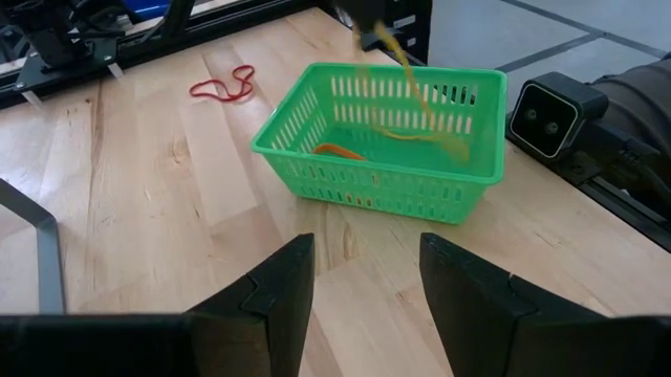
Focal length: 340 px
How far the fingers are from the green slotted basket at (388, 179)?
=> 97 mm
